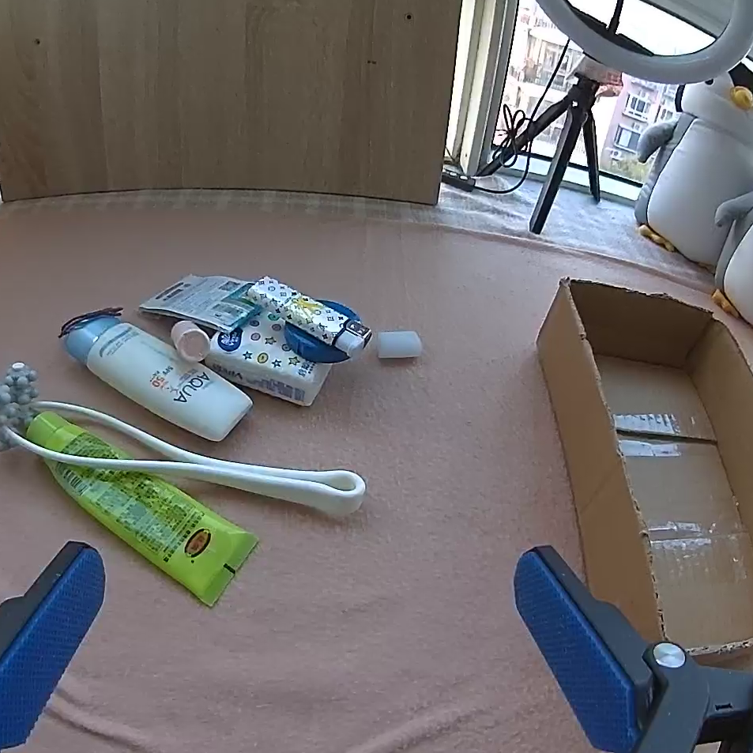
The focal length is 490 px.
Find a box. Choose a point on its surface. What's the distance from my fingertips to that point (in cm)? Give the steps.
Where the fingertips would meet: pixel (311, 540), depth ≈ 12.9 cm
Box: pixel (250, 355), depth ≈ 30.1 cm
Forward = object depth − fingertip depth = 30.1 − 12.9 = 17.2 cm
Right of the fingertips ≈ -3.7 cm
Down from the fingertips ≈ -6.8 cm
Straight-line distance = √(forward² + right² + down²) = √(17.2² + (-3.7)² + (-6.8)²) = 18.9 cm
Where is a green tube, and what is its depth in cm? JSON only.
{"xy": [193, 544], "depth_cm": 24.3}
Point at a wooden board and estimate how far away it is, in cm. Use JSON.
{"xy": [236, 23], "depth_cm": 37.7}
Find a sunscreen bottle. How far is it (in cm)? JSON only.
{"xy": [136, 362], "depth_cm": 29.7}
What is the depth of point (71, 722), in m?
0.183
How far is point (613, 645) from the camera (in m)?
0.063
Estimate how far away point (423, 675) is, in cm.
20.8
